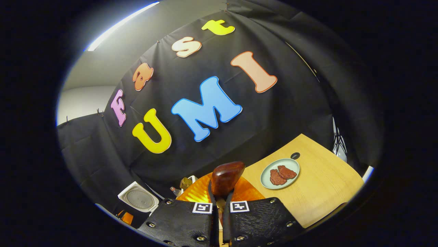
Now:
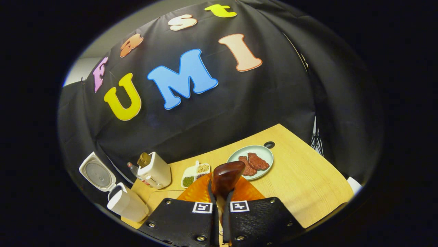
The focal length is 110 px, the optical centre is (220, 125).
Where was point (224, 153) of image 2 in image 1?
[257, 168]
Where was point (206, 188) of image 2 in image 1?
on the gripper
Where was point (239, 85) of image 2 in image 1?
[261, 107]
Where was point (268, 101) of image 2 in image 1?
[289, 115]
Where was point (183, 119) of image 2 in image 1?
[216, 145]
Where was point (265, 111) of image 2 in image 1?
[288, 125]
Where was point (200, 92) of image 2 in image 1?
[227, 120]
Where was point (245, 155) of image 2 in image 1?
[276, 168]
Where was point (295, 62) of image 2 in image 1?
[304, 71]
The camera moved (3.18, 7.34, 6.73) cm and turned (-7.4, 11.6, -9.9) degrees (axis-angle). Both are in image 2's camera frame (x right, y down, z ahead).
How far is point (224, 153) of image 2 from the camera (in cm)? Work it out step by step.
Same point in image 1: (257, 168)
Lens distortion: too large to triangulate
Depth ≈ 58.5 cm
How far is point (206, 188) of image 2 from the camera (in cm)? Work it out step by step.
Same point in image 1: it moves with the camera, so can't triangulate
Depth ≈ 9.4 cm
